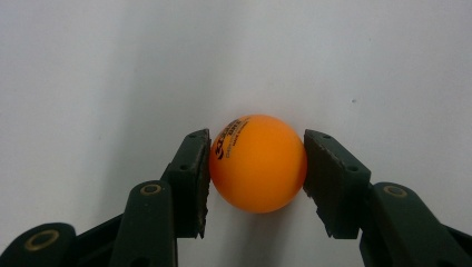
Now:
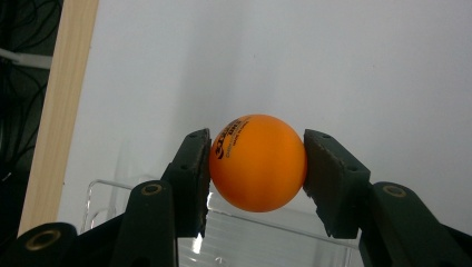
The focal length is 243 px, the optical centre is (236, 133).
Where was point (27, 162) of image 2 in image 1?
out of view
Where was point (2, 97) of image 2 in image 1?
out of view
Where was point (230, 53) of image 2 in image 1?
[293, 88]
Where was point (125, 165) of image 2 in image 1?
out of view
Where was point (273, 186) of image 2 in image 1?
moved
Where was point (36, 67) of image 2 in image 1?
out of view
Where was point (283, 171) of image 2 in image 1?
moved
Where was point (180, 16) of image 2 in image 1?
out of view
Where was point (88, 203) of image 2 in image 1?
out of view
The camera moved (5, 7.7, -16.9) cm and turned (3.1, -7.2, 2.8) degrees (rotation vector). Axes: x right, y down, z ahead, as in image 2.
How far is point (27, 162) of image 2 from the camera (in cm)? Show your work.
Match in image 1: out of view, so can't triangulate
Estimated depth: about 128.7 cm
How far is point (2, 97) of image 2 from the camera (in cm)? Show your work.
Match in image 1: out of view, so can't triangulate
Estimated depth: about 136.0 cm
